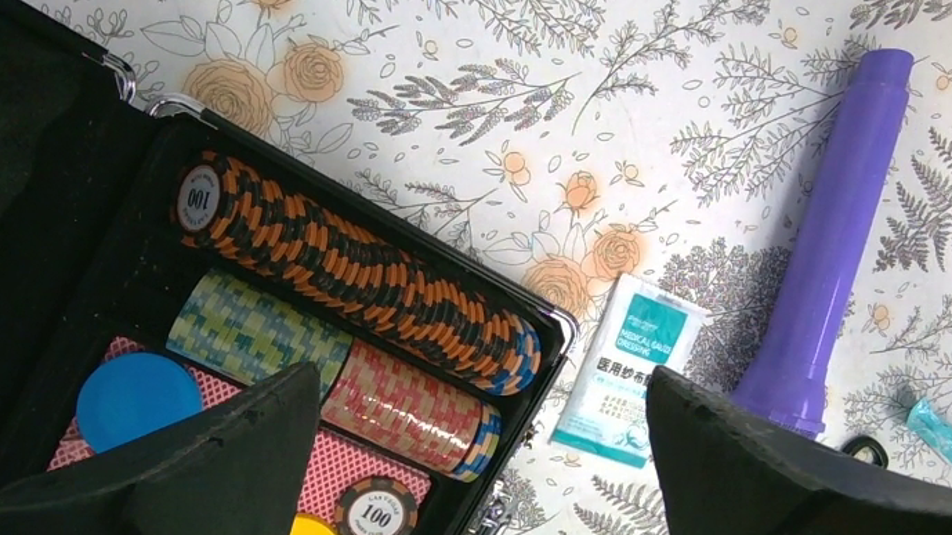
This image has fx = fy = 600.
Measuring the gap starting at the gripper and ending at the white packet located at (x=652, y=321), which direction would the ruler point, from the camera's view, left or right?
right
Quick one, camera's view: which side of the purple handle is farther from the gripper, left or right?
right
